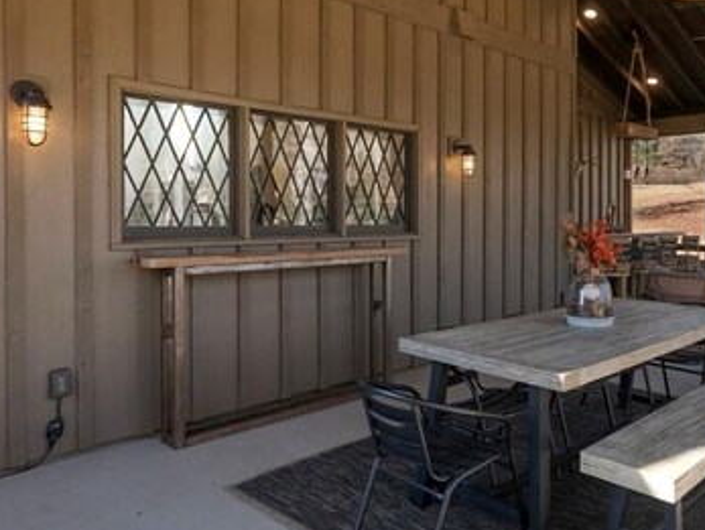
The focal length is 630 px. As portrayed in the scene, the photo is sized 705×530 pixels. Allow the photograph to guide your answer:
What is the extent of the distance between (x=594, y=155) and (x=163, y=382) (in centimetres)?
915

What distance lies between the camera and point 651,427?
2.47 meters

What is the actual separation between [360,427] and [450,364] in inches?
61.9

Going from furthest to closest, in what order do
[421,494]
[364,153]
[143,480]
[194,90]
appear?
[364,153] > [194,90] > [143,480] > [421,494]

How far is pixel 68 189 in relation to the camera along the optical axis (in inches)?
154

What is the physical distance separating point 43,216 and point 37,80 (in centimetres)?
75

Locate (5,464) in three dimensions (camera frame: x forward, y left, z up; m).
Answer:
(3.82, 1.78, -1.03)

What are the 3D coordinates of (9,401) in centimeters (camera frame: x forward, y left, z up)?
(382, 178, -71)

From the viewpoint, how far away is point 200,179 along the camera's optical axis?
4.47 m

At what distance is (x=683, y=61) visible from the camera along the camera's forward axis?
945 cm

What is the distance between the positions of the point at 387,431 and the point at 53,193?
8.09 feet

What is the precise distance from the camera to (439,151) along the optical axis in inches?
228

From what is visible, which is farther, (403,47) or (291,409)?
(403,47)

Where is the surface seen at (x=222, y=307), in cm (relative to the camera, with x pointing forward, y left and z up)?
(451, 84, -27)

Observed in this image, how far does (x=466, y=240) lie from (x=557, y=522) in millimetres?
3589

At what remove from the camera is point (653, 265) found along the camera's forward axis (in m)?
8.55

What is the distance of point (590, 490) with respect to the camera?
3.08 metres

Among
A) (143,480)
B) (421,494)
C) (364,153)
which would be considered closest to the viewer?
(421,494)

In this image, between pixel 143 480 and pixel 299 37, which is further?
pixel 299 37

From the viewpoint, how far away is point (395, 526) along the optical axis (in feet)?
9.33

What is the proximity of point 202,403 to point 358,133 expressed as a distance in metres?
2.40

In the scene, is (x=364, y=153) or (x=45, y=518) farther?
(x=364, y=153)

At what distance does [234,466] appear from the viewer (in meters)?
3.70
